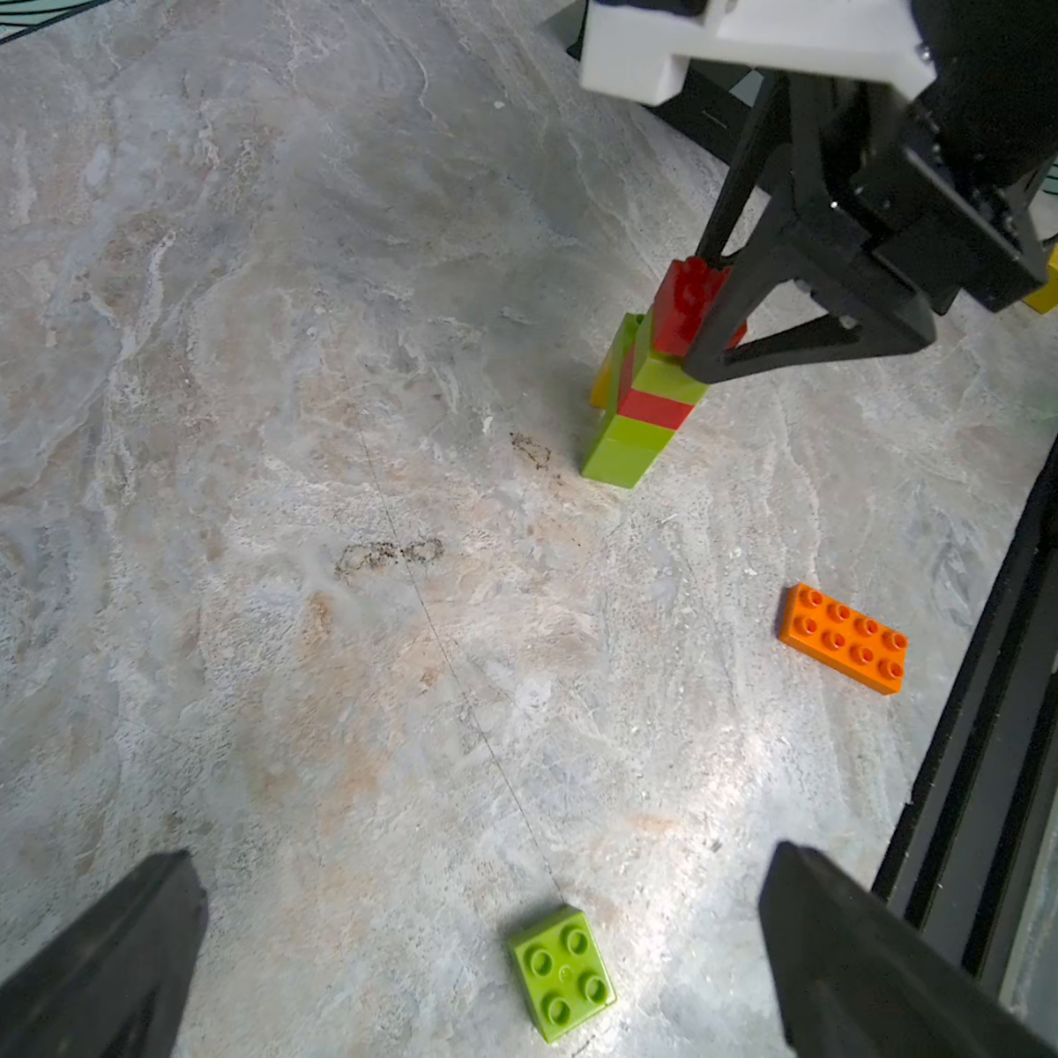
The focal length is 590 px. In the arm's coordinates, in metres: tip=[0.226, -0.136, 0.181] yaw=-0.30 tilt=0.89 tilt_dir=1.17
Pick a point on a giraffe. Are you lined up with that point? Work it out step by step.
Giraffe: pixel (642, 404)
Going straight down, the gripper lands at: (429, 841)
Offset right in the picture: about 0.095 m
Offset up in the picture: about 0.180 m
Picture right, in the arm's axes = (cos(yaw), sin(yaw)) = (cos(-0.30), sin(-0.30)) = (0.955, -0.296)
Picture up, in the arm's axes = (-sin(yaw), cos(yaw)) = (0.296, 0.955)
Move = offset right * picture right + offset up * picture up = 0.095 * (0.955, -0.296) + 0.180 * (0.296, 0.955) = (0.144, 0.144) m
New position = tip + move = (0.226, -0.136) + (0.144, 0.144) = (0.370, 0.008) m
Distance to move = sqrt(0.144^2 + 0.144^2) = 0.204 m
Lined up (within 0.02 m)? 0.204 >= 0.02, so no
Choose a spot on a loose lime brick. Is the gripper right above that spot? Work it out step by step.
Loose lime brick: pixel (562, 971)
Going straight down, the gripper lands at: (429, 841)
Offset right in the picture: about 0.056 m
Offset up in the picture: about -0.045 m
Picture right, in the arm's axes = (cos(yaw), sin(yaw)) = (cos(-0.30), sin(-0.30)) = (0.955, -0.296)
Picture up, in the arm's axes = (-sin(yaw), cos(yaw)) = (0.296, 0.955)
Move = offset right * picture right + offset up * picture up = 0.056 * (0.955, -0.296) + (-0.045) * (0.296, 0.955) = (0.040, -0.060) m
New position = tip + move = (0.226, -0.136) + (0.040, -0.060) = (0.266, -0.196) m
Distance to move = sqrt(0.040^2 + (-0.060)^2) = 0.072 m
Lined up (within 0.02 m)? 0.072 >= 0.02, so no
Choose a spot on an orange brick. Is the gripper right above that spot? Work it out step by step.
Orange brick: pixel (843, 637)
Going straight down, the gripper lands at: (429, 841)
Offset right in the picture: about 0.217 m
Offset up in the picture: about 0.090 m
Picture right, in the arm's axes = (cos(yaw), sin(yaw)) = (cos(-0.30), sin(-0.30)) = (0.955, -0.296)
Picture up, in the arm's axes = (-sin(yaw), cos(yaw)) = (0.296, 0.955)
Move = offset right * picture right + offset up * picture up = 0.217 * (0.955, -0.296) + 0.090 * (0.296, 0.955) = (0.234, 0.022) m
New position = tip + move = (0.226, -0.136) + (0.234, 0.022) = (0.460, -0.114) m
Distance to move = sqrt(0.234^2 + 0.022^2) = 0.235 m
Lined up (within 0.02 m)? 0.235 >= 0.02, so no
